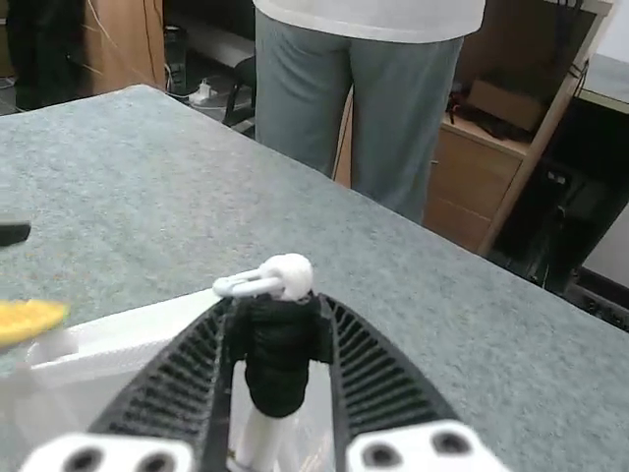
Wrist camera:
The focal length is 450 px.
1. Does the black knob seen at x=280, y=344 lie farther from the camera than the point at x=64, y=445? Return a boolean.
True
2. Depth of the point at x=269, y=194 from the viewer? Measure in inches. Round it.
20in
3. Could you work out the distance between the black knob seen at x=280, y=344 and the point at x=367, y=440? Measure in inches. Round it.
2in
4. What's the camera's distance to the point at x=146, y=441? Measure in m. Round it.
0.07m
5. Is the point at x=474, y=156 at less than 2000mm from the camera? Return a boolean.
True
